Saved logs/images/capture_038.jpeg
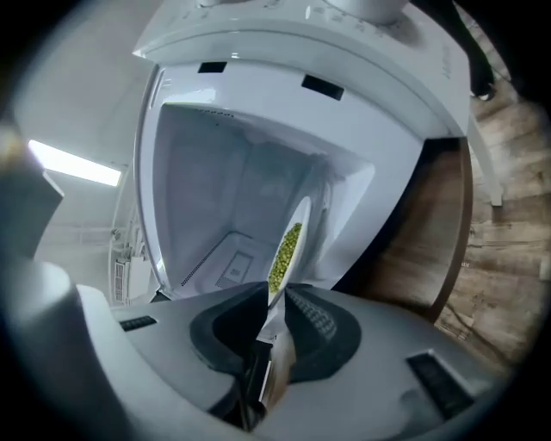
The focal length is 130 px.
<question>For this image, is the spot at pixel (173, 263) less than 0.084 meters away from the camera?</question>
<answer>no</answer>
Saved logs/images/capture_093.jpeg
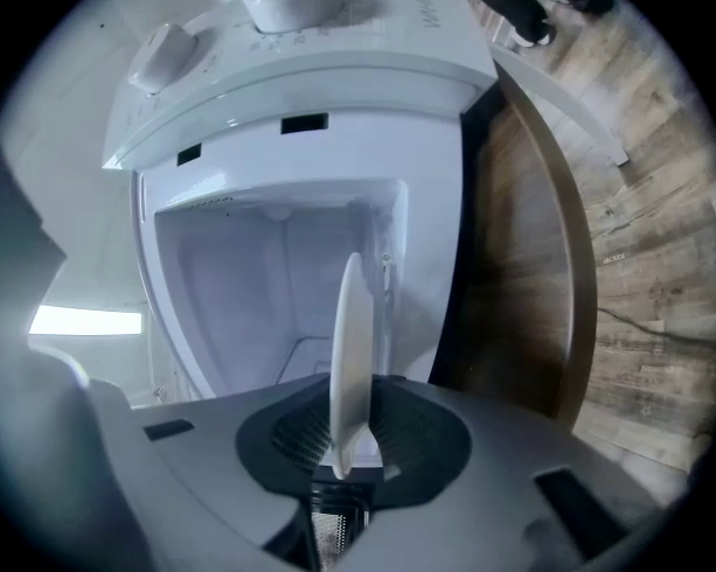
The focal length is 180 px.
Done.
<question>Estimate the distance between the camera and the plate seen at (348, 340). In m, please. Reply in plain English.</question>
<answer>The picture puts the plate seen at (348, 340) at a depth of 0.091 meters.</answer>
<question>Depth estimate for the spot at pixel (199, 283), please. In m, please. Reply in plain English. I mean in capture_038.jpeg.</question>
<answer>The spot at pixel (199, 283) has a depth from the camera of 0.226 meters.</answer>
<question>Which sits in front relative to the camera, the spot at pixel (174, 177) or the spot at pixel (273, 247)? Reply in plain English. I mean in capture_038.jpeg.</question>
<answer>When the spot at pixel (174, 177) and the spot at pixel (273, 247) are compared by distance to the camera, the closer is the spot at pixel (174, 177).</answer>
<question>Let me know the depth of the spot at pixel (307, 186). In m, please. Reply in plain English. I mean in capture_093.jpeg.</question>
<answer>From the look of it, the spot at pixel (307, 186) is 0.089 meters from the camera.</answer>
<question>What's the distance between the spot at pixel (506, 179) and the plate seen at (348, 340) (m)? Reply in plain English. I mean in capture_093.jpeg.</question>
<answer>Taking depth into account, the spot at pixel (506, 179) and the plate seen at (348, 340) are 0.118 meters apart.</answer>
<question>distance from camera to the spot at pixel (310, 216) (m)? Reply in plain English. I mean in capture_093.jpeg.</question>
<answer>The camera depth at the spot at pixel (310, 216) is 0.318 meters.</answer>
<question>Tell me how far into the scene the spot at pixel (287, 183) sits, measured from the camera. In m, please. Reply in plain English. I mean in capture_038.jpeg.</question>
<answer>The camera sees the spot at pixel (287, 183) at a depth of 0.339 meters.</answer>
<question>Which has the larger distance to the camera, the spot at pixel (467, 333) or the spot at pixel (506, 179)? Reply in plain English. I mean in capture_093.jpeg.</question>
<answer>Between the spot at pixel (467, 333) and the spot at pixel (506, 179), the object deeper in the scene is the spot at pixel (467, 333).</answer>
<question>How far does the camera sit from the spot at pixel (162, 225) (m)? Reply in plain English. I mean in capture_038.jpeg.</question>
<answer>Looking through the camera, the spot at pixel (162, 225) is about 0.129 meters away.</answer>
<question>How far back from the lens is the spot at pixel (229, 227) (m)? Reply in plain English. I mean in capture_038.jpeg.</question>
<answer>From where the picture was taken, the spot at pixel (229, 227) is about 0.391 meters away.</answer>
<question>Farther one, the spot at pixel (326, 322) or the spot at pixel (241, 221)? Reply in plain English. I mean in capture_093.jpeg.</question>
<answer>Between the spot at pixel (326, 322) and the spot at pixel (241, 221), the more distant from the lens is the spot at pixel (326, 322).</answer>
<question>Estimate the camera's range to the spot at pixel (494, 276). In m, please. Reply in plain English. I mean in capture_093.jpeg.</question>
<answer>The distance between the lens and the spot at pixel (494, 276) is 0.083 meters.</answer>
